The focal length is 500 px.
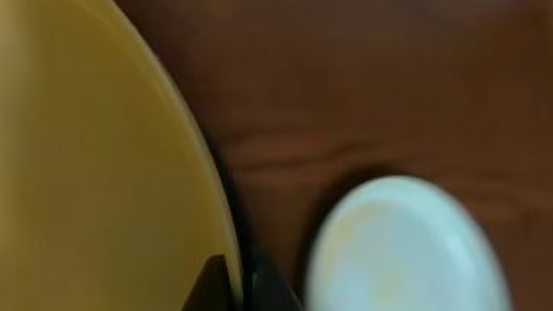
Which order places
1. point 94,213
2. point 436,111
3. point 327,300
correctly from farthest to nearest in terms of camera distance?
1. point 436,111
2. point 327,300
3. point 94,213

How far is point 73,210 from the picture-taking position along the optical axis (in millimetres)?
125

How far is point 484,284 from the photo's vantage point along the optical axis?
0.434m

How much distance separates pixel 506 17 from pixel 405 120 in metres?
0.265

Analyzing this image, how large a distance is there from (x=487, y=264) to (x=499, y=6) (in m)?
0.336

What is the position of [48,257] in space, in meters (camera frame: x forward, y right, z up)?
(0.129, -0.060, -0.027)

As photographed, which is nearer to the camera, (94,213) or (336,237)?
(94,213)

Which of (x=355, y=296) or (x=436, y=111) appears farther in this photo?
(x=436, y=111)

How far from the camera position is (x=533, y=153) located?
56.8cm

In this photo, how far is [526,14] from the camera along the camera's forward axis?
2.129ft

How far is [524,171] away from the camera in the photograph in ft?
1.800

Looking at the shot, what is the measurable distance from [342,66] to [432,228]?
151 millimetres

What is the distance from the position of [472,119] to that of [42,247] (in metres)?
0.468

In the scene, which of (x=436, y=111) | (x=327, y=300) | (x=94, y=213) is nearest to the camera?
(x=94, y=213)

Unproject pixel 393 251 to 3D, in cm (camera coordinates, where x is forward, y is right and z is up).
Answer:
(39.9, 8.7, -7.2)

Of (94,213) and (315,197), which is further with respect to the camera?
(315,197)

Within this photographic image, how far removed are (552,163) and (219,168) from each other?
0.426m

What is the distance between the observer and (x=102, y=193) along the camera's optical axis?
0.121m

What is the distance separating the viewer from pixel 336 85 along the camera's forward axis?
0.415 meters

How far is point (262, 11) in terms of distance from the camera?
387mm

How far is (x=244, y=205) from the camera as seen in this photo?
0.335 m

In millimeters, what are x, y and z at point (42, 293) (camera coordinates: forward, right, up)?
(131, -63, -37)

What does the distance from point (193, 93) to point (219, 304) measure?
0.269 metres
